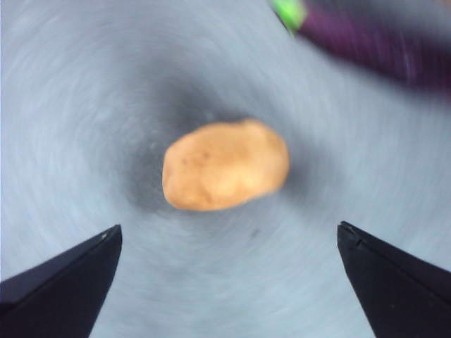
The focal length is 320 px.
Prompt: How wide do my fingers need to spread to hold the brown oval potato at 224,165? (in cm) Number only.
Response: 6.0

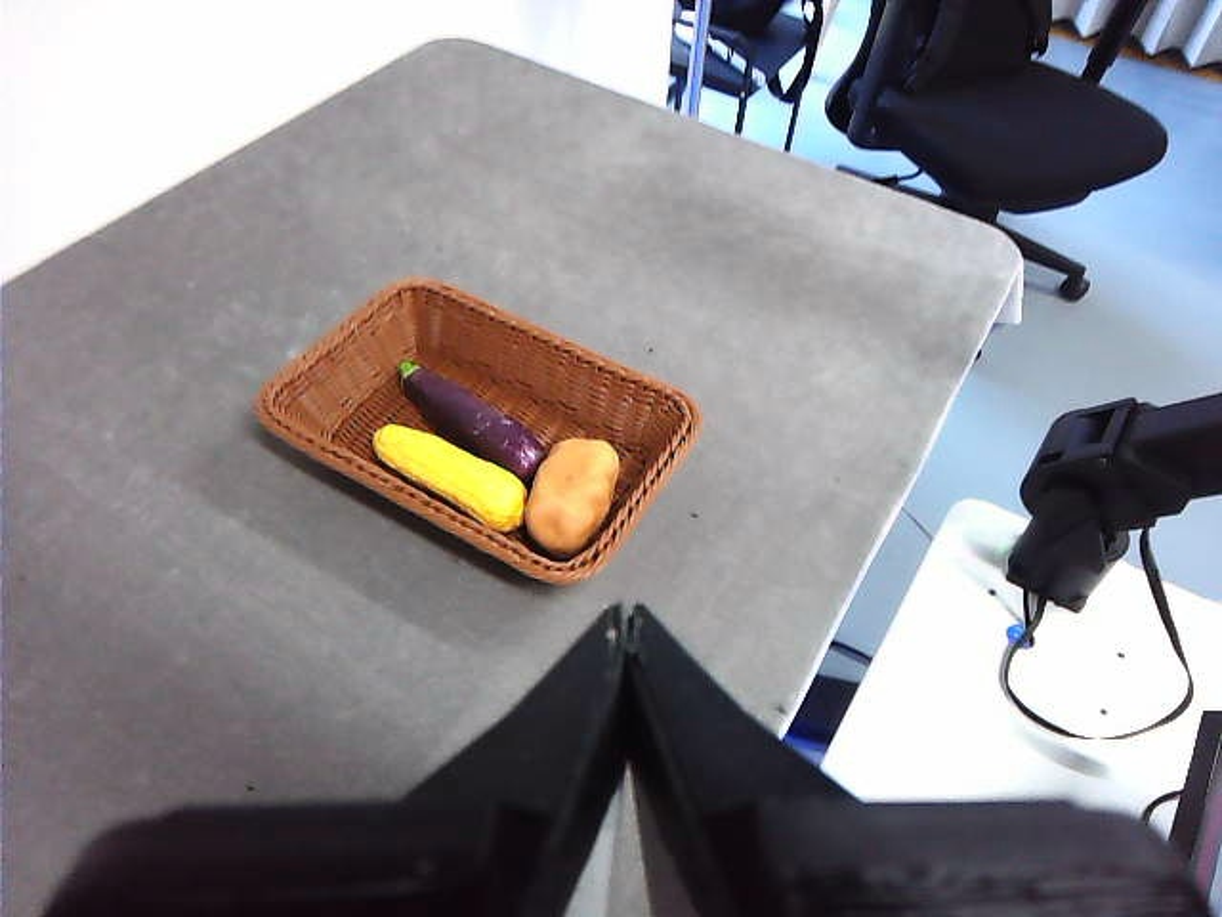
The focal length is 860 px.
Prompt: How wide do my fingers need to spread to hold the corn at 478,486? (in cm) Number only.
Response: 3.5

